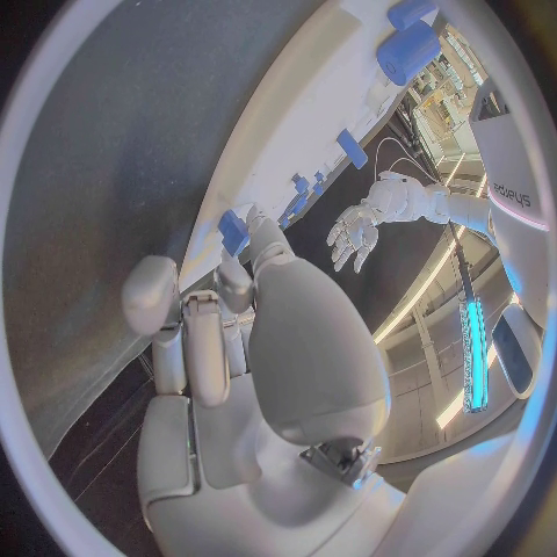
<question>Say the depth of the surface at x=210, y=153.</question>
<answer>I'd say 0.066 metres.</answer>
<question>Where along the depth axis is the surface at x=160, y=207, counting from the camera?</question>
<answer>That's 0.064 metres.</answer>
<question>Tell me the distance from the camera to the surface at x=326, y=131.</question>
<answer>0.104 metres from the camera.</answer>
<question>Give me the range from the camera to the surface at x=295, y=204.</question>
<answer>Approximately 0.274 metres.</answer>
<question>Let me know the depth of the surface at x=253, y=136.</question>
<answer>Depth: 0.064 metres.</answer>
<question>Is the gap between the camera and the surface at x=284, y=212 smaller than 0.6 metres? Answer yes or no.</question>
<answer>yes</answer>
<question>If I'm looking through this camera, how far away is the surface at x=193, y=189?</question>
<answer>The camera is 0.075 metres from the surface at x=193, y=189.</answer>
